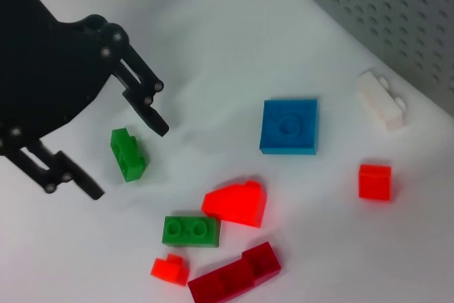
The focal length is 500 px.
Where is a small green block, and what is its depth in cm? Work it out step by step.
Location: (127, 154)
Opposite edges: (117, 129), (138, 178)
Span in the image = sqrt((138 - 117)^2 + (178 - 129)^2) = 53 px
True span: about 3.5 cm
Depth = focal length * true span / span in the image = 500 * 3.5 / 53 = 33.0 cm
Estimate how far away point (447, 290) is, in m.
0.24
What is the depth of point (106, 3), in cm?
40.2
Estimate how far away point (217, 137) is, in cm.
31.8
